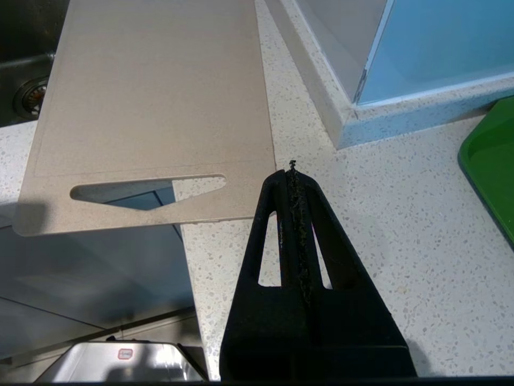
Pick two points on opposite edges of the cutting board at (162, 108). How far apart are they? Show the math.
Real span ≈ 24.4 cm
Opposite edges: (39, 118), (266, 100)
Apparent span = √((266 - 39)² + (118 - 100)²) = 228 px
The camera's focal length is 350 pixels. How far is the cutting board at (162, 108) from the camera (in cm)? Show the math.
Distance from the camera = focal length · real span / apparent span = 350 · 24.4 / 228 = 37.5 cm
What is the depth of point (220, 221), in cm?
32.0
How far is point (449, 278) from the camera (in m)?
0.29
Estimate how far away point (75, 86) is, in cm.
39.1
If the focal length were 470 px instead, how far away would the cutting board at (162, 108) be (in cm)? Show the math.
Distance from the camera = focal length · real span / apparent span = 470 · 24.4 / 228 = 50.3 cm
